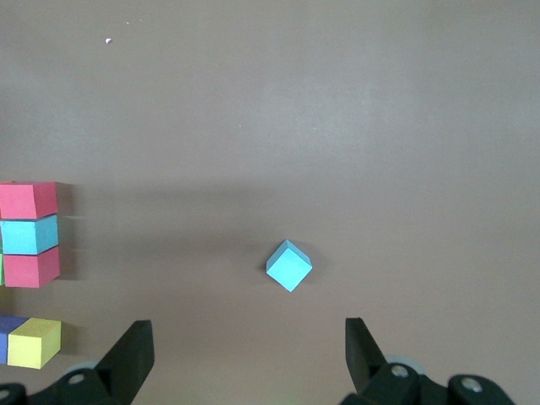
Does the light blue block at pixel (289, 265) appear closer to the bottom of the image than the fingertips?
no
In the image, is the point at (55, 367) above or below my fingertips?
below
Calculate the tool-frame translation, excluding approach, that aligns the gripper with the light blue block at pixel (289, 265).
right by 4.6cm and down by 9.7cm
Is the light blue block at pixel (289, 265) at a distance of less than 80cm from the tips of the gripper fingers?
yes
